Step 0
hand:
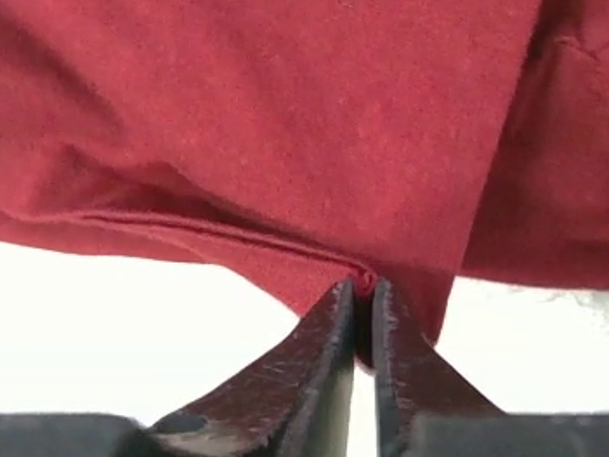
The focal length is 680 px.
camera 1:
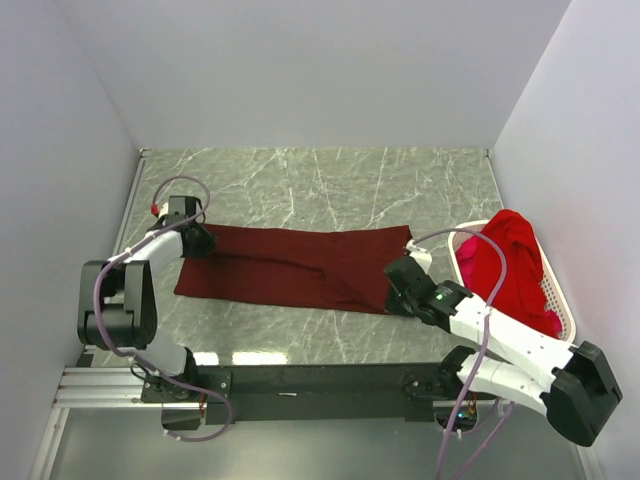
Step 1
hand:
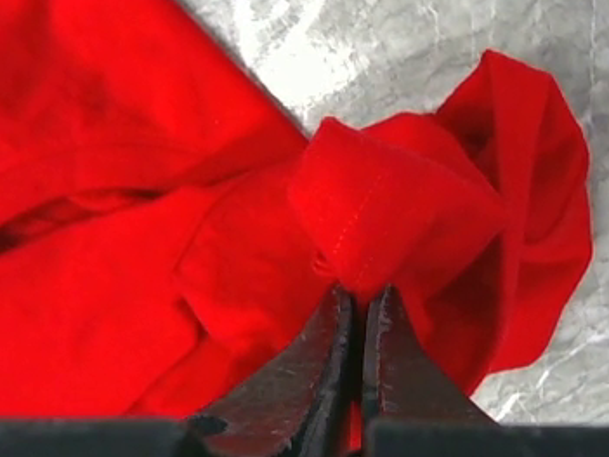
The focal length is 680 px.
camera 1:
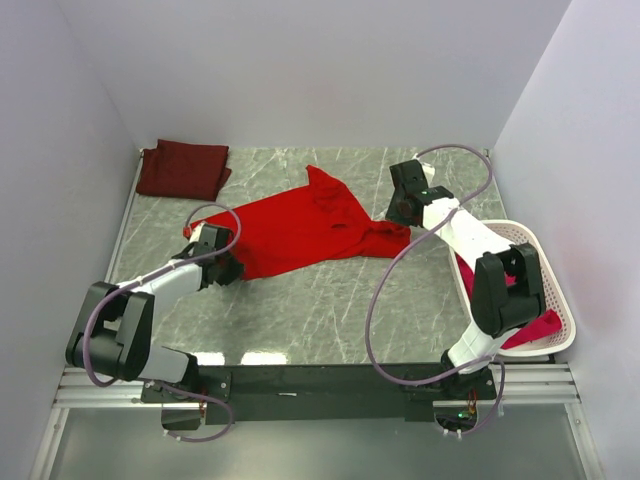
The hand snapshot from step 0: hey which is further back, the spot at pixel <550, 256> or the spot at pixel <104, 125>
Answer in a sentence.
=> Between the spot at pixel <550, 256> and the spot at pixel <104, 125>, the greater distance from the camera belongs to the spot at pixel <104, 125>.
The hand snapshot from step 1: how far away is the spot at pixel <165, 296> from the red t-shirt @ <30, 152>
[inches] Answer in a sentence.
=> As the crow flies, the red t-shirt @ <30, 152> to the spot at pixel <165, 296> is 2.8 in.
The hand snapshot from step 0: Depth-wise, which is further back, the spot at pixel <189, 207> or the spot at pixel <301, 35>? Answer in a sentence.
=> Comparing how far the spot at pixel <189, 207> and the spot at pixel <301, 35> are from the camera, the farther is the spot at pixel <189, 207>.
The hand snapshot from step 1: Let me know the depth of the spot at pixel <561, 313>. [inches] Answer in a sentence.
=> The spot at pixel <561, 313> lies at roughly 8.8 in from the camera.
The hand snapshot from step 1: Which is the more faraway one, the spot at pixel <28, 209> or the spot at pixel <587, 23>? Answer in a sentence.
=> In terms of distance to the camera, between the spot at pixel <28, 209> and the spot at pixel <587, 23> the larger belongs to the spot at pixel <28, 209>.
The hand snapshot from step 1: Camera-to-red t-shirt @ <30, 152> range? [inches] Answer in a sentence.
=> From the lens, the red t-shirt @ <30, 152> is about 10.0 in away.
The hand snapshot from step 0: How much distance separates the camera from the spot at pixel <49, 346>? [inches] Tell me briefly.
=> The spot at pixel <49, 346> sits 10.3 in from the camera.
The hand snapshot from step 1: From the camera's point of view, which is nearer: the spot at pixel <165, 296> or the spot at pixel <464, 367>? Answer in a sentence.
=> Looking at the spot at pixel <165, 296> and the spot at pixel <464, 367>, what sits nearer the lens is the spot at pixel <464, 367>.
